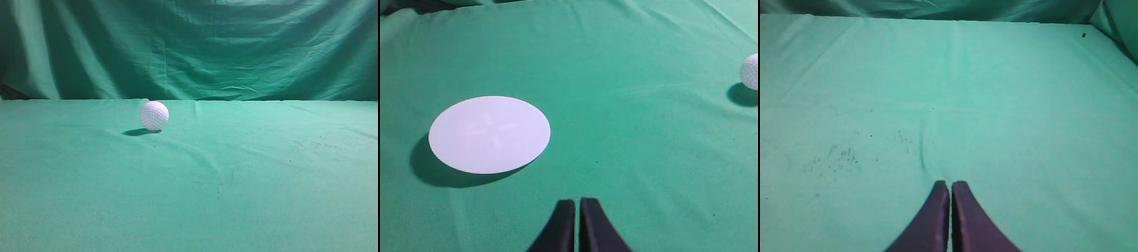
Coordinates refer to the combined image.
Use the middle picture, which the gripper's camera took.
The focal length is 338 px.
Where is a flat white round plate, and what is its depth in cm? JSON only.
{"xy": [490, 134], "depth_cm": 33.6}
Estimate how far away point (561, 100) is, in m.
0.389
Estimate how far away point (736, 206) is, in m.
0.265
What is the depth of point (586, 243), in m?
0.089
